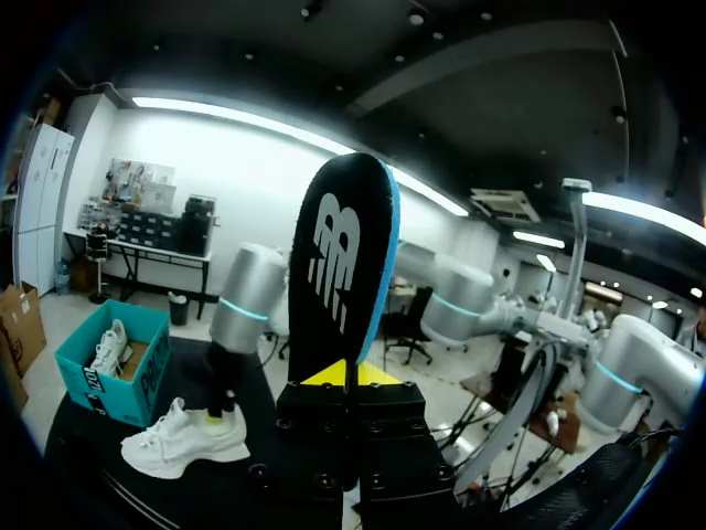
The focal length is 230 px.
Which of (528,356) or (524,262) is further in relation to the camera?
(524,262)

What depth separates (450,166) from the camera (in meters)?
3.746

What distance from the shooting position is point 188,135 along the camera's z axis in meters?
2.124

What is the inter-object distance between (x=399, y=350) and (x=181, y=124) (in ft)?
14.580

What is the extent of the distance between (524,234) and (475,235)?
114.0cm

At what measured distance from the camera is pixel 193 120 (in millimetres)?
2106

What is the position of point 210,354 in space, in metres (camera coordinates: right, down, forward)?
(-0.261, 0.152, 0.346)

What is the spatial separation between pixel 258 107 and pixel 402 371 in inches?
140.72

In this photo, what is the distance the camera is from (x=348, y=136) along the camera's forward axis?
286.4 cm

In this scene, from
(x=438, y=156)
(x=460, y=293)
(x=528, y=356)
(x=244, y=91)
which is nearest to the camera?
(x=460, y=293)

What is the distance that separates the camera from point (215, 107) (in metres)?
1.827

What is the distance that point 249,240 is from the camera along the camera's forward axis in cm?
283.8

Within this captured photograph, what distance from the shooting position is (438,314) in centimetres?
45.8

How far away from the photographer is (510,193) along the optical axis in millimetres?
2659

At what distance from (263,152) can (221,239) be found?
4.210 ft

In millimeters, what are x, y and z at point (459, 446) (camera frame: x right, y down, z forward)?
(844, 1402, 1329)

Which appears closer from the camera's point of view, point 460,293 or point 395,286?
point 460,293
